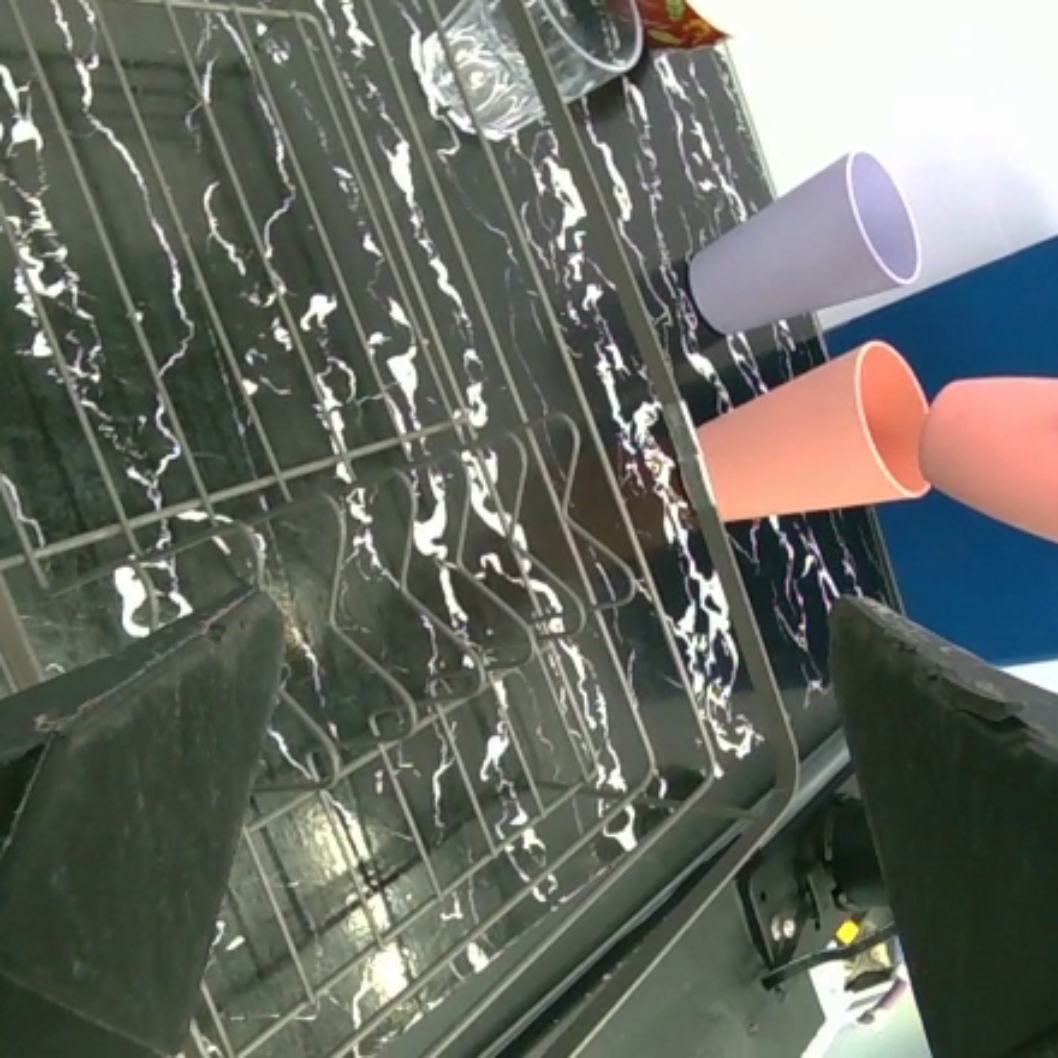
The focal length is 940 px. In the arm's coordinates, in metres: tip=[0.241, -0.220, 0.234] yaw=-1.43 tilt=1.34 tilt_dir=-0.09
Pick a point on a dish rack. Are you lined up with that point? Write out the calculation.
Dish rack: at (195, 349)
Going straight down, the gripper lands at: (66, 730)
Error right in the picture ≈ 0.019 m
Error up in the picture ≈ 0.145 m
Picture right, in the arm's axes = (cos(yaw), sin(yaw)) = (cos(-1.43), sin(-1.43)) = (0.140, -0.990)
Picture up, in the arm's axes = (-sin(yaw), cos(yaw)) = (0.990, 0.140)
Move = error right × picture right + error up × picture up = 0.019 × (0.140, -0.990) + 0.145 × (0.990, 0.140) = (0.146, 0.001) m
Target = tip + move = (0.241, -0.220) + (0.146, 0.001) = (0.387, -0.219) m
Distance to move = √(0.146² + 0.001²) = 0.146 m
Lined up (within 0.02 m)? 0.146 ≥ 0.02, so no
